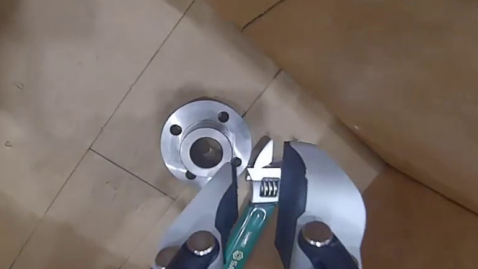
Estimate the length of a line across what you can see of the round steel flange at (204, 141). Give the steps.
Physical size: about 5.4 cm
Edge pixels: (161, 154), (248, 128)
Size in the image = sqrt((248 - 161)^2 + (154 - 128)^2) = 91 px
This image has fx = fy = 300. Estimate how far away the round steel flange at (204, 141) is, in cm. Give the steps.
Distance from the camera = focal length * physical size / size in the image = 300 * 5.4 / 91 = 17.8 cm
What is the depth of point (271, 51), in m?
0.161
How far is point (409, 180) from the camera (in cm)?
19.8
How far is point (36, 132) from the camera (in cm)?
17.1
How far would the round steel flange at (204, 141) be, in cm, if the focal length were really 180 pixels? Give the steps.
Distance from the camera = focal length * physical size / size in the image = 180 * 5.4 / 91 = 10.7 cm
